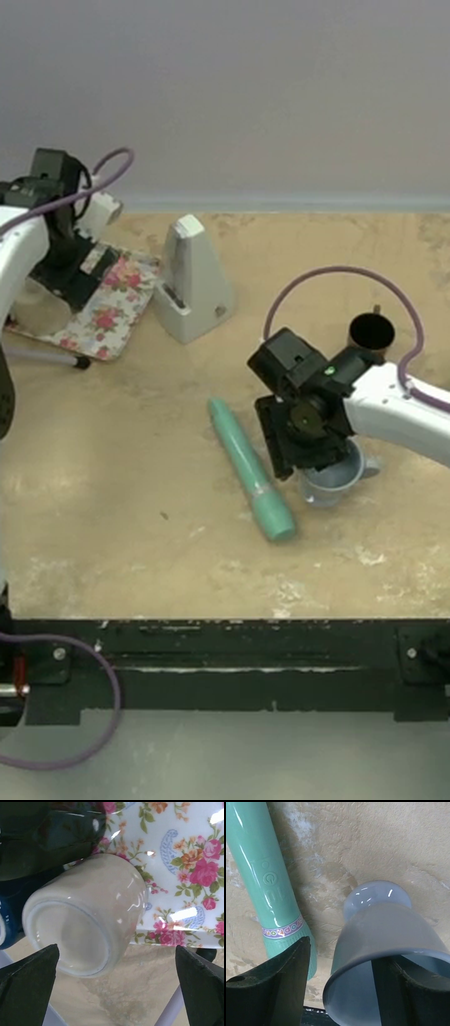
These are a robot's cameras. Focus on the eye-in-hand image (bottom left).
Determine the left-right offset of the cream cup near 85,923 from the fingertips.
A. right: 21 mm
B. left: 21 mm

B

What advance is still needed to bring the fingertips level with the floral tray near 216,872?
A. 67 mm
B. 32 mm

A

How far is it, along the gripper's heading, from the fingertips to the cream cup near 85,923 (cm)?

0.6 cm

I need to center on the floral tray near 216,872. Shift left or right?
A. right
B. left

A

